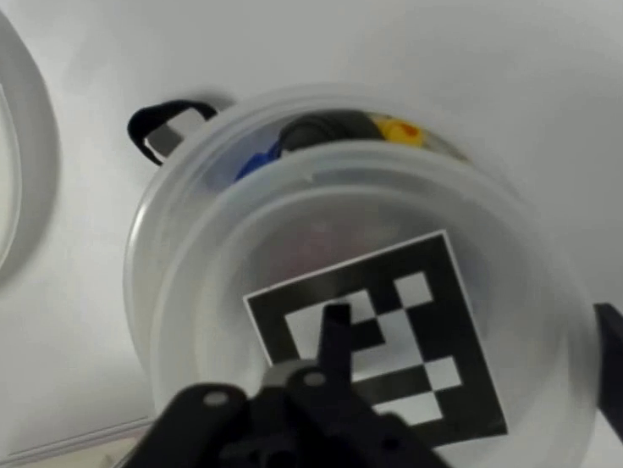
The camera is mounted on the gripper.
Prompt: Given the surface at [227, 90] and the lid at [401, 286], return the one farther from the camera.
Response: The surface at [227, 90].

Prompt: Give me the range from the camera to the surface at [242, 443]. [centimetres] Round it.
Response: About 11 centimetres.

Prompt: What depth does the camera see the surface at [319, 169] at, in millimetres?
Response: About 167 millimetres.

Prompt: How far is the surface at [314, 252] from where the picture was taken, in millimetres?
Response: About 174 millimetres.

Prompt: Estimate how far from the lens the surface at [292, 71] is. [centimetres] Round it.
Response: About 23 centimetres.

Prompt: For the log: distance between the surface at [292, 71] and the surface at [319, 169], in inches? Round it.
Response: About 3 inches.

